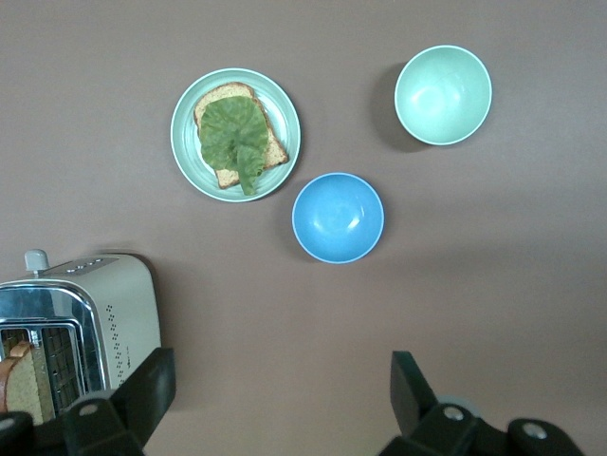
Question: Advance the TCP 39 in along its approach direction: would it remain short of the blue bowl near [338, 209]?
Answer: no

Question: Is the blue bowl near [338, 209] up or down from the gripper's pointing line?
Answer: up

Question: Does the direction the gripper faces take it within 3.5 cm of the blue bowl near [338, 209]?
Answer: no

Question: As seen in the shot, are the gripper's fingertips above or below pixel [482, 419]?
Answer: above

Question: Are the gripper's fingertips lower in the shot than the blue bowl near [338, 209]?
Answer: yes

